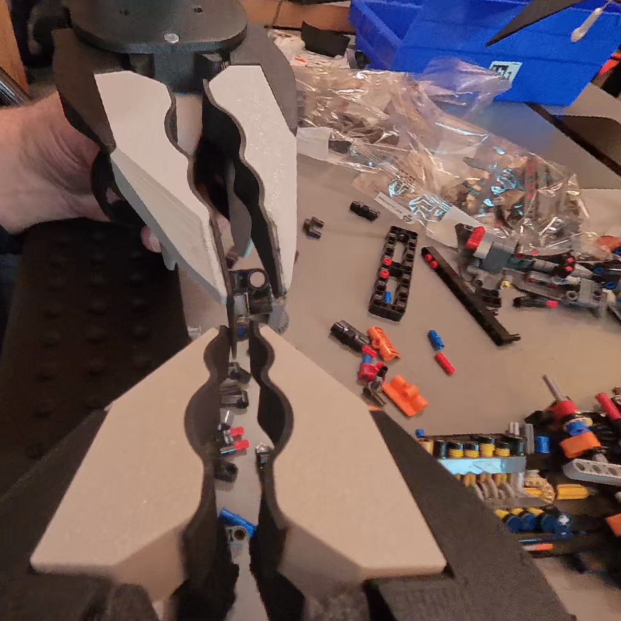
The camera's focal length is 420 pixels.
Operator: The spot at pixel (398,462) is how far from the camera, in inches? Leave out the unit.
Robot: 3.2
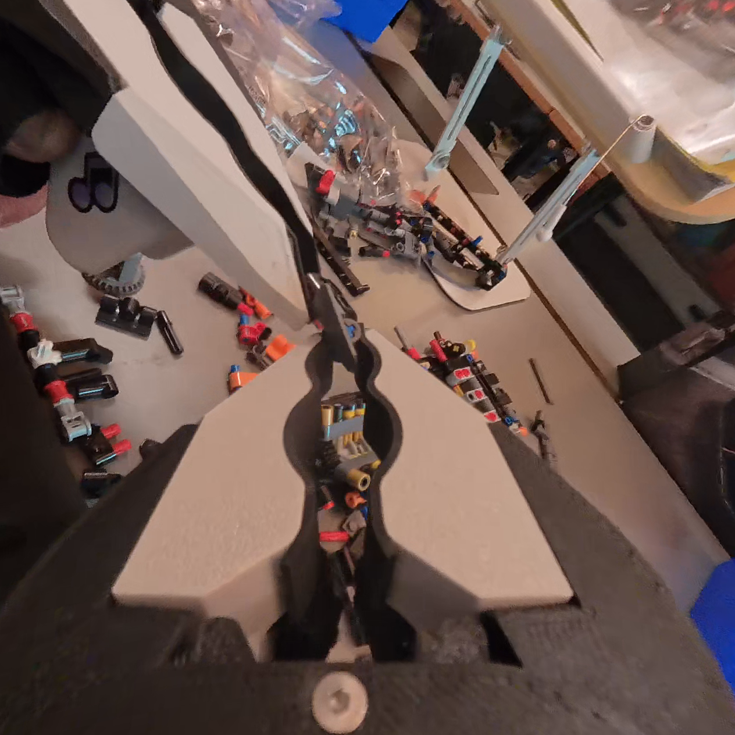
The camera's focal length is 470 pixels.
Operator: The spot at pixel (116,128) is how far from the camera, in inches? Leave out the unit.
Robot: 3.9
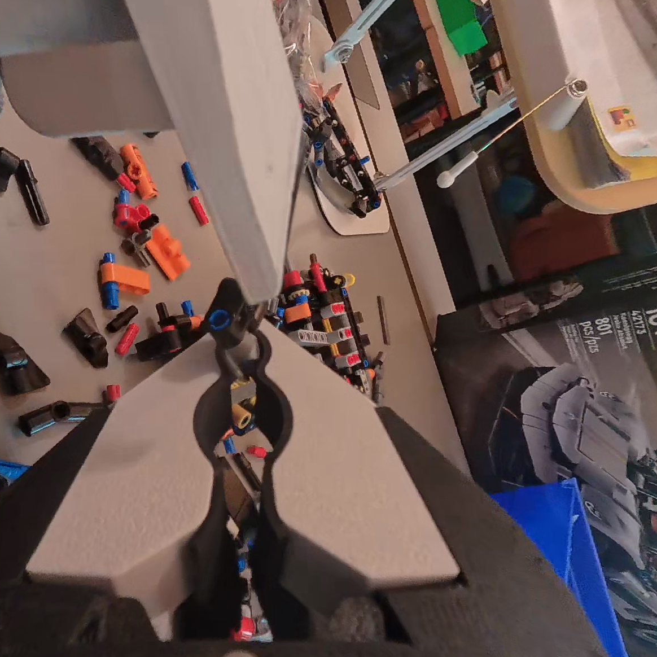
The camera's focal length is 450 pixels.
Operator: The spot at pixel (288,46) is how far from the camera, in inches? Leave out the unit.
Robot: 13.4
